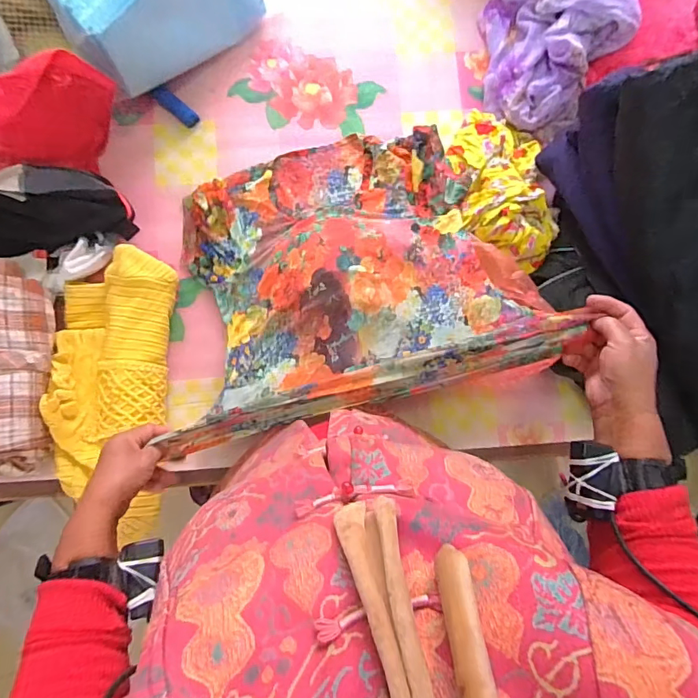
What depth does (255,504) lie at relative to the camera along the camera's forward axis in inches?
12.68

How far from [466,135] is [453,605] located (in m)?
0.743

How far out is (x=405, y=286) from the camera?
0.672 meters

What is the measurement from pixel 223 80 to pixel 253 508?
0.748m

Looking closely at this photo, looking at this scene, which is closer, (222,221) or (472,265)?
(472,265)

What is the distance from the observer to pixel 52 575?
0.412 m

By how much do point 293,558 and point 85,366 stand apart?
1.872ft

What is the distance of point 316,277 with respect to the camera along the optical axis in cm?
66.8

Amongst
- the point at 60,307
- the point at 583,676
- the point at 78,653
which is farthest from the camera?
the point at 60,307

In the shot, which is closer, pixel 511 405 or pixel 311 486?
pixel 311 486

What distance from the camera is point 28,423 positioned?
2.019 feet

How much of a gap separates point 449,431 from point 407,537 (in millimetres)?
462

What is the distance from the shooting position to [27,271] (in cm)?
69.0

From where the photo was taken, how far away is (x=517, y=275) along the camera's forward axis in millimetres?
679

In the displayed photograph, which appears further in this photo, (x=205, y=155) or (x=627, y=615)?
(x=205, y=155)

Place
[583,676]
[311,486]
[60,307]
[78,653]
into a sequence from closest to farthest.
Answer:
[583,676]
[311,486]
[78,653]
[60,307]

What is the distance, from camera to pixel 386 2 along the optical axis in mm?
813

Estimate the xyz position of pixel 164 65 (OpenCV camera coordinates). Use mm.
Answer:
(-298, -459, 717)

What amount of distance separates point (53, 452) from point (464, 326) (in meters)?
0.614

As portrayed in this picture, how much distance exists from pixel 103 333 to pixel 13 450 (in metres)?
0.201

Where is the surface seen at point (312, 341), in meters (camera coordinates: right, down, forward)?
(-0.055, -0.011, 0.666)

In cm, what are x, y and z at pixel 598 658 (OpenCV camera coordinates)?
(11.1, 13.8, 19.7)

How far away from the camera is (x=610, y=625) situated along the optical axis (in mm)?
207
